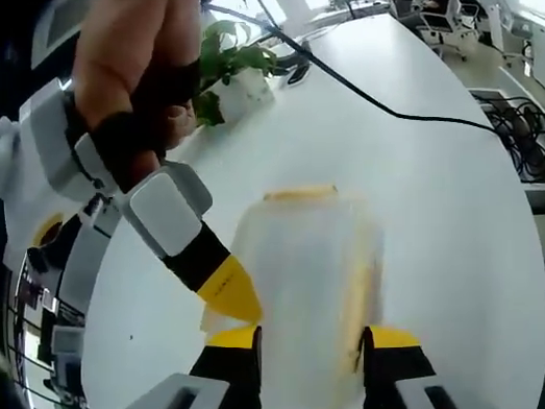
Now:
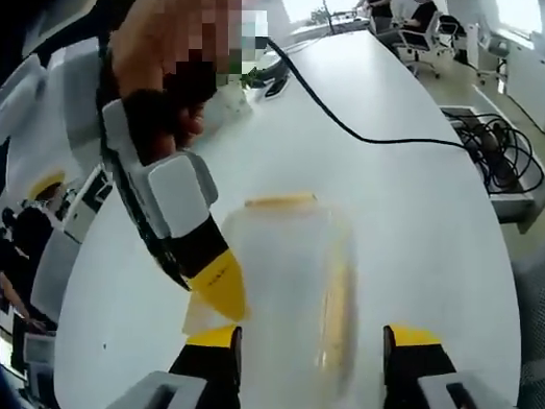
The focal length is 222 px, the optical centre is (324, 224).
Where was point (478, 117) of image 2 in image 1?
[508, 100]
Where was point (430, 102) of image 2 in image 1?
[459, 85]
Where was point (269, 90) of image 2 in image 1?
[291, 77]
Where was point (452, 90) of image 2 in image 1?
[479, 72]
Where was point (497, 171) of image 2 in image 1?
[529, 158]
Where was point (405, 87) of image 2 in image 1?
[431, 70]
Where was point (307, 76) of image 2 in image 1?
[329, 62]
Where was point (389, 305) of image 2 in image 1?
[411, 305]
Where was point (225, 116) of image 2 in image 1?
[246, 105]
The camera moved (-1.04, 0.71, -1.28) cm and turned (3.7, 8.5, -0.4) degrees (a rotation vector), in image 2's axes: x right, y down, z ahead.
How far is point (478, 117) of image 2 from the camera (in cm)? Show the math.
Same point in image 1: (508, 100)
Lens distortion: too large to triangulate
Depth ≈ 40.6 cm
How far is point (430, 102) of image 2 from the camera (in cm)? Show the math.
Same point in image 1: (459, 85)
Lens distortion: too large to triangulate
Depth ≈ 34.7 cm
